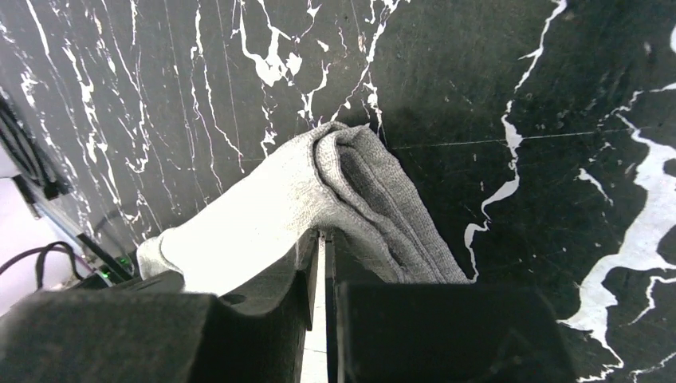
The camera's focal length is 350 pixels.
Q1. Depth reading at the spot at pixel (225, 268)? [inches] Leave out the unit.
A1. 8.8

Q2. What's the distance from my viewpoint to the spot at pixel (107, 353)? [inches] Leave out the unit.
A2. 1.2

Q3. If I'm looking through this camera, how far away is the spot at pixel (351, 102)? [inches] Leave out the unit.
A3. 4.7

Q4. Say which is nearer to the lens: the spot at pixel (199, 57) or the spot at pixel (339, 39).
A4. spot at pixel (339, 39)

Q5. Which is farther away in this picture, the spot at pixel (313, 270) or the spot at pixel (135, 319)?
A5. spot at pixel (313, 270)

